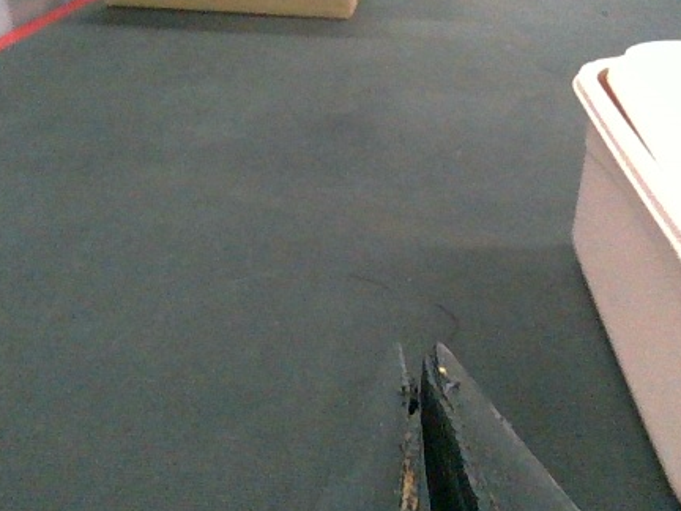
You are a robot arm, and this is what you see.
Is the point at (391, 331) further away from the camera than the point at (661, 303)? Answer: yep
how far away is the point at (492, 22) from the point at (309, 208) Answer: 75.9 cm
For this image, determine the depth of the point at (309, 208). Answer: 56.1 cm
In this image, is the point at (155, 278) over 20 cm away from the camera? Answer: yep
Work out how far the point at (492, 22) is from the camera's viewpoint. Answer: 113.8 cm
